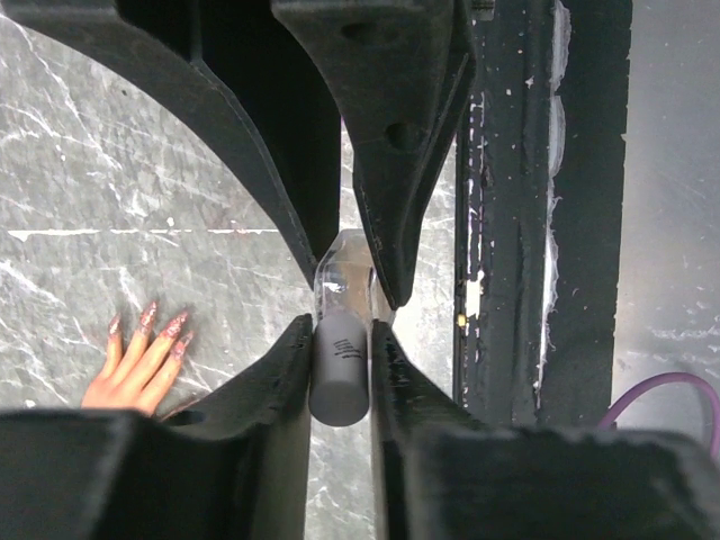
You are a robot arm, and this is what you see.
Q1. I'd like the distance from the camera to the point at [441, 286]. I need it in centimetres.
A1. 40.7 centimetres.

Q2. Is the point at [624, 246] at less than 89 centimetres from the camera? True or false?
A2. True.

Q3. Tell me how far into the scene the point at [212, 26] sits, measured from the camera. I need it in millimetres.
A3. 78 millimetres.

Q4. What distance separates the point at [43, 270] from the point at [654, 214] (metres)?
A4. 0.549 metres.

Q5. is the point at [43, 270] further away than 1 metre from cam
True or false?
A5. False.

